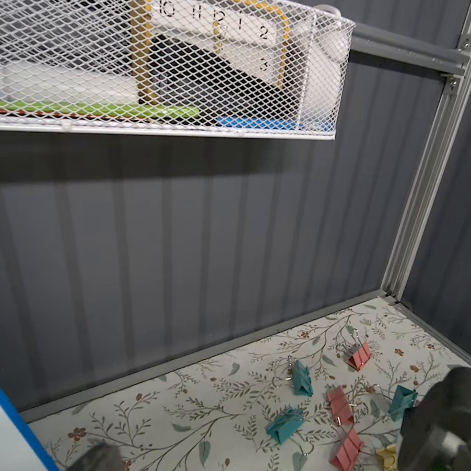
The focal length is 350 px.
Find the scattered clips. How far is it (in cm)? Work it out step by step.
Pixel: (347, 451)
Endpoints: (339, 469), (358, 436)
Apparent span = sqrt((358 - 339)^2 + (469 - 436)^2) = 38 px
Physical span: about 4.8 cm
Distance from the camera = focal length * physical span / apparent span = 350 * 4.8 / 38 = 44.2 cm
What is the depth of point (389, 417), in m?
0.52
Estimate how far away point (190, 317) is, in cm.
56.1
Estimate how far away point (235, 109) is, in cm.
31.3
